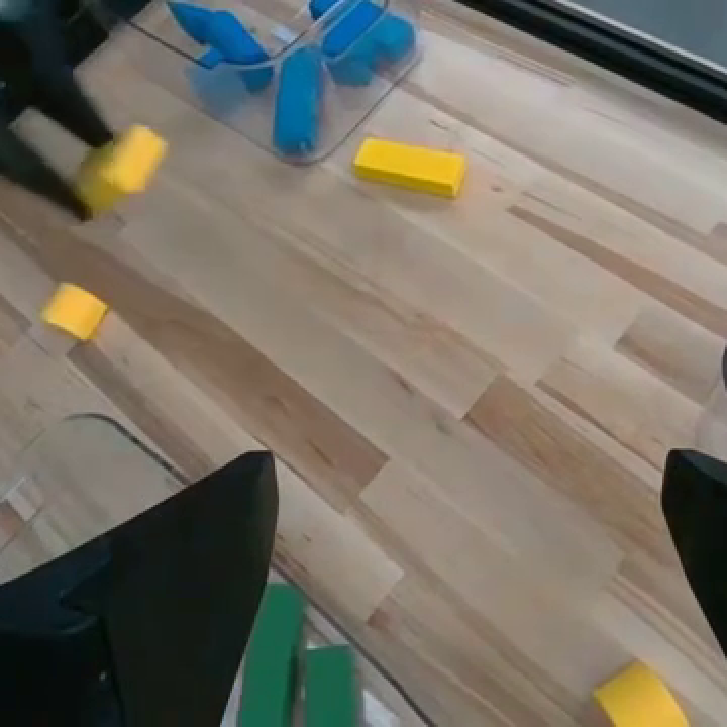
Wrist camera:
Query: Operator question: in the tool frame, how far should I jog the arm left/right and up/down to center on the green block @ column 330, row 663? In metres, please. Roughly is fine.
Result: left: 0.06 m and down: 0.21 m
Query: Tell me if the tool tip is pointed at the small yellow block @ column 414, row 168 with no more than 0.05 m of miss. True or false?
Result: true
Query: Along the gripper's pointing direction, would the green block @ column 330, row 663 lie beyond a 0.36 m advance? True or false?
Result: false
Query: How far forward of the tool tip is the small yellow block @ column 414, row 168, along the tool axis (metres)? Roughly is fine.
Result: 0.38 m
